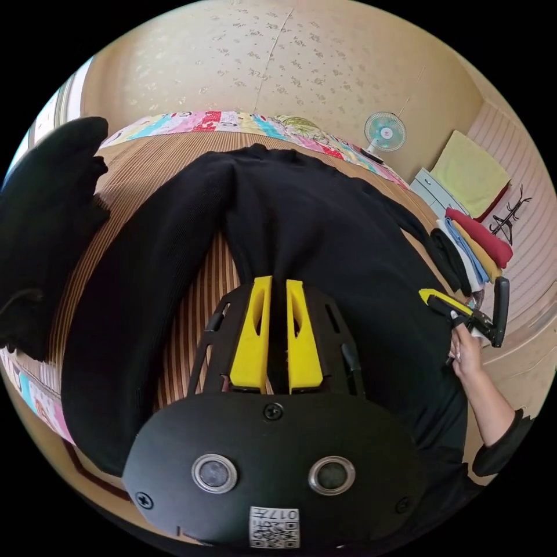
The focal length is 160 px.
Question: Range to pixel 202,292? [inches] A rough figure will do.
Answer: The camera is 7 inches from pixel 202,292.

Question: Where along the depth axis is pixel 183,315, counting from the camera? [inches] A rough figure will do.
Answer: 6 inches or so.

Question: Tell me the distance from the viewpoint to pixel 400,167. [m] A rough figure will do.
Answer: It's roughly 1.54 meters from the lens.

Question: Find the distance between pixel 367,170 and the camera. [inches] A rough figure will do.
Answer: Roughly 33 inches.

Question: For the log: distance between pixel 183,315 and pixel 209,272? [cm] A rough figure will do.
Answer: They're about 6 centimeters apart.

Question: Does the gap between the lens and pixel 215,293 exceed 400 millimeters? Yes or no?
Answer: No.

